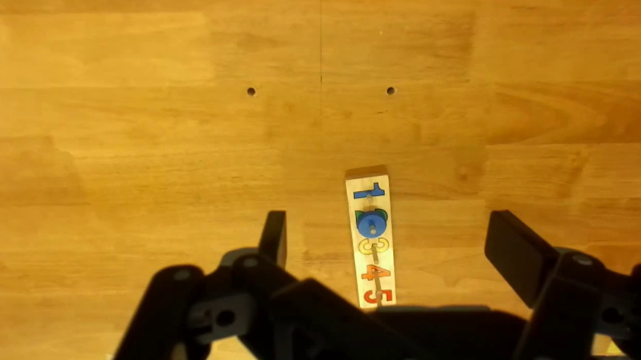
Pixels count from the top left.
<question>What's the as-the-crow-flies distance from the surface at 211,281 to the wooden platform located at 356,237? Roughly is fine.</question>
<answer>Approx. 41 cm</answer>
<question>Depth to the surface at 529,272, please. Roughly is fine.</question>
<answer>Approx. 13 cm</answer>
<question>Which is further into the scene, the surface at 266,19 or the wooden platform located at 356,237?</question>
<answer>The wooden platform located at 356,237</answer>
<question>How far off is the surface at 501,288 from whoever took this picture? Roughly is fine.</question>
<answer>Approx. 55 cm</answer>
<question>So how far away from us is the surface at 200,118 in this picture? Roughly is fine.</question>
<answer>Approx. 44 cm</answer>
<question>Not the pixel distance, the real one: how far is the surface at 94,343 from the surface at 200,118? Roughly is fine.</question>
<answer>Approx. 43 cm</answer>
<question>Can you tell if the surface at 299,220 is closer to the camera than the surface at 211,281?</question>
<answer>No</answer>
